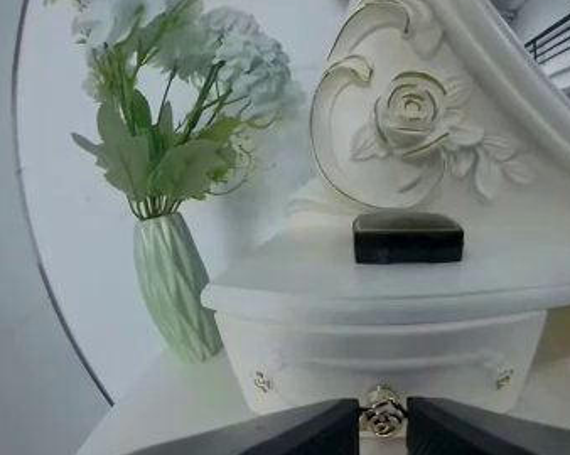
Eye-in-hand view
Operator: Find the distance between the white drawer at (x=378, y=342) and the black box at (x=410, y=238).
Robot: roughly 6.1 centimeters
Operator: how far away is pixel (x=456, y=440) from the camera in this shot
Robot: roughly 4.6 centimeters
Operator: Can you see whether the black box at (x=410, y=238) or pixel (x=349, y=196) is farther from the camera?
Robot: pixel (x=349, y=196)
Operator: Estimate how far from the lens the white drawer at (x=378, y=342) is.
Robot: roughly 10.1 centimeters
Operator: Pixel (x=363, y=231) closer than pixel (x=498, y=334)?
Robot: no
